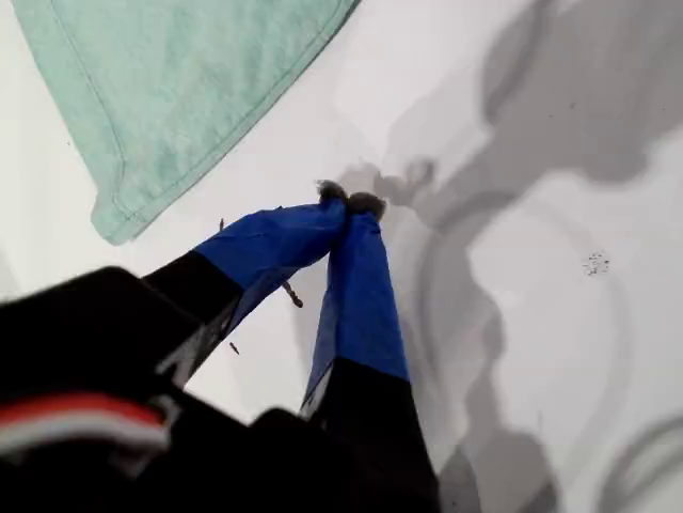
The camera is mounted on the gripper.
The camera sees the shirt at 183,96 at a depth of 24.8 cm.
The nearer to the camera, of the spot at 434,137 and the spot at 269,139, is the spot at 434,137.
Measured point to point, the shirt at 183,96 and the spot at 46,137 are 11.0 cm apart.
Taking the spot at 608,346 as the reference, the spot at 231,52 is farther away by 6.3 cm.
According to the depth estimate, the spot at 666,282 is 16.1 cm from the camera.
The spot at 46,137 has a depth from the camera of 30.4 cm.
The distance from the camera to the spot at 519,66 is 17.7 cm.
